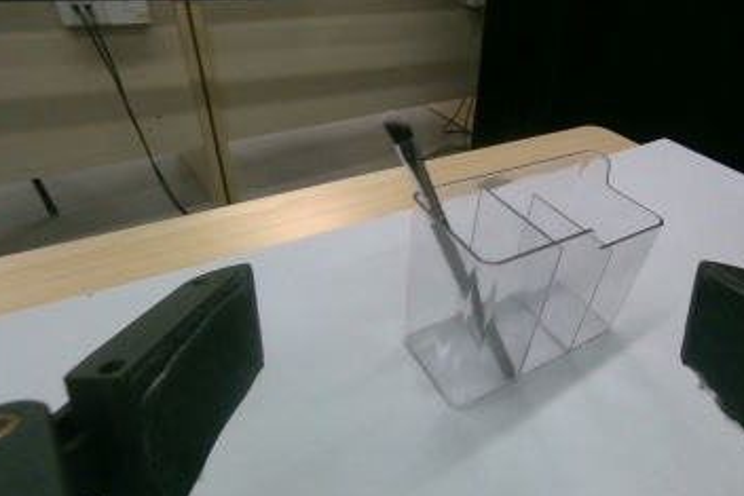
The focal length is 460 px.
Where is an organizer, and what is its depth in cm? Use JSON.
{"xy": [525, 266], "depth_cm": 19.1}
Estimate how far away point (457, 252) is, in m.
0.191
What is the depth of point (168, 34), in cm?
111.4
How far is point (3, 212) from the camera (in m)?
1.351
